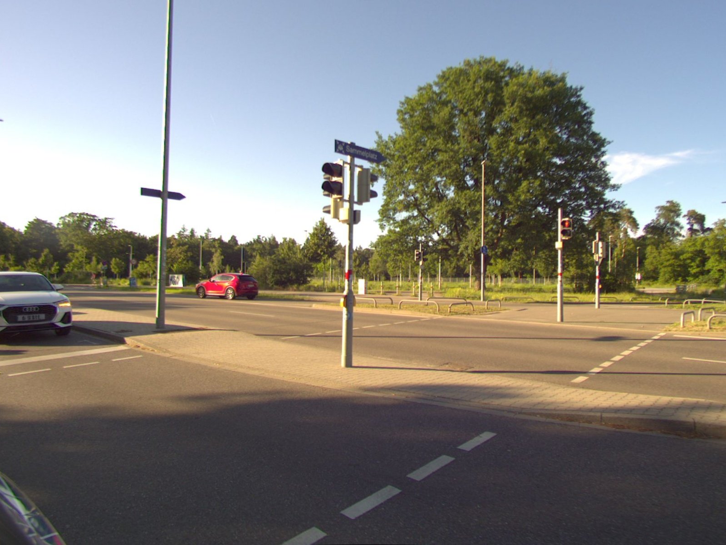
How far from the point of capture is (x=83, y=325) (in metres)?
12.3

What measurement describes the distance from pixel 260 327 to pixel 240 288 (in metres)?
15.0

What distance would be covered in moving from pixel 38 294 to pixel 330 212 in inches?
311

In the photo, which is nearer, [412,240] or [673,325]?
[673,325]

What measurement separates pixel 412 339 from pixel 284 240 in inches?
1334

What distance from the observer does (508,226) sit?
35406 millimetres

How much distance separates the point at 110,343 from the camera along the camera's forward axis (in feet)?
31.1

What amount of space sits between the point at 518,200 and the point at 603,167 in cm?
1092

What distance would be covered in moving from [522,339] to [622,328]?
4063mm

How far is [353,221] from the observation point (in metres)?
7.17

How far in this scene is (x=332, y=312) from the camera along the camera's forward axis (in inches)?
714

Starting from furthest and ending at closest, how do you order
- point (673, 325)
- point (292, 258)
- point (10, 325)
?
point (292, 258) > point (673, 325) > point (10, 325)

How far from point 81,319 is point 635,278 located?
3919 centimetres

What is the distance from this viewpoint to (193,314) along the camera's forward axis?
1767cm

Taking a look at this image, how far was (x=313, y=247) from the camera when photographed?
40.9 meters

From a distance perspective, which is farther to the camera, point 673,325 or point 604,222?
point 604,222

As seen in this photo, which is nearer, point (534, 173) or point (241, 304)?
point (241, 304)

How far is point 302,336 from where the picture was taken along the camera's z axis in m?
10.7

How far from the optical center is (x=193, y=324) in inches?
540

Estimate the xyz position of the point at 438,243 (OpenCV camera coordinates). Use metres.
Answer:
(7.04, -2.68, 42.05)

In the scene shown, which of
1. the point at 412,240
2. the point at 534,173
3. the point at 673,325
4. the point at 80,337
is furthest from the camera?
the point at 412,240

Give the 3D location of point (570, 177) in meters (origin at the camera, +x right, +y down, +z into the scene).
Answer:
(17.58, -7.78, 38.01)

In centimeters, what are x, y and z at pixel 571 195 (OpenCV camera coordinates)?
(1611, -573, 3458)
